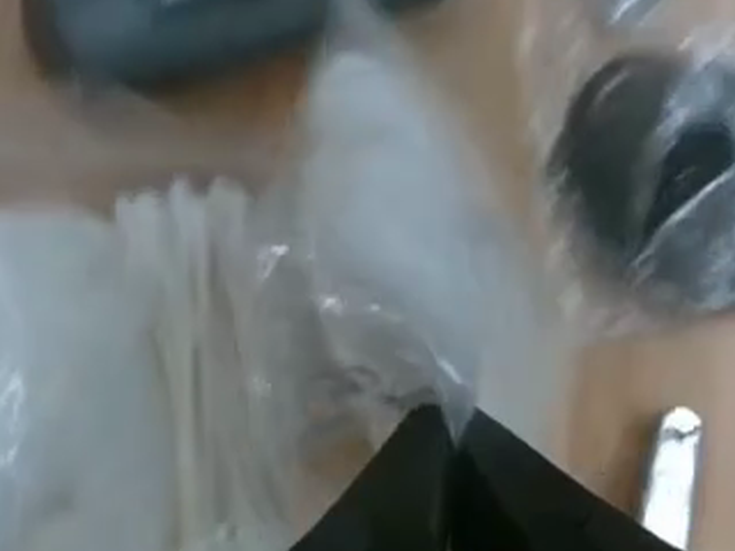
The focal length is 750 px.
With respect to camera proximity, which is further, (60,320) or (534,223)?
(534,223)

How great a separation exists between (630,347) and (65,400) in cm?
14.0

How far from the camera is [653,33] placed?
0.234 meters

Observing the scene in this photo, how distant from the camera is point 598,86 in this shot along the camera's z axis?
0.698ft

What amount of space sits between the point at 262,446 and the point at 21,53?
9.6cm

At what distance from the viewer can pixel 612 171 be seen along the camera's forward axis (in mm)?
199

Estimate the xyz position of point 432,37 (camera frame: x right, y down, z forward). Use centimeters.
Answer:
(1.7, -6.3, 20.0)

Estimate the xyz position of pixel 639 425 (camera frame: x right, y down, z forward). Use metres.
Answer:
(0.071, 0.040, 0.191)

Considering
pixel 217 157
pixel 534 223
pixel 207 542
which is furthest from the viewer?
pixel 534 223

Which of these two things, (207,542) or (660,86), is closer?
(207,542)

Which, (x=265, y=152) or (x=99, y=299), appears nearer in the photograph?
(x=99, y=299)

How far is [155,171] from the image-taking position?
162mm

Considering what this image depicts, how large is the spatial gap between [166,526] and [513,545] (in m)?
0.087

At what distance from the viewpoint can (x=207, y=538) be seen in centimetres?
13.8

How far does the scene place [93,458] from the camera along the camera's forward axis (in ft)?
0.445

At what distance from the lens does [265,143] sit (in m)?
0.173

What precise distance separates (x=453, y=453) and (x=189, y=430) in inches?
2.76

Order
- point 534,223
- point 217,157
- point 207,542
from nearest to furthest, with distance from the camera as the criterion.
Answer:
point 207,542, point 217,157, point 534,223

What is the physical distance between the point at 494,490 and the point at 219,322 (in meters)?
0.083

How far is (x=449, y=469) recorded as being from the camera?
0.276 feet

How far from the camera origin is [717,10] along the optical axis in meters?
0.250

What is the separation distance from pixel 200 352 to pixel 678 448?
12.4 centimetres

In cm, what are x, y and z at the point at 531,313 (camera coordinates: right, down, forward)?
(4.2, 1.0, 18.8)
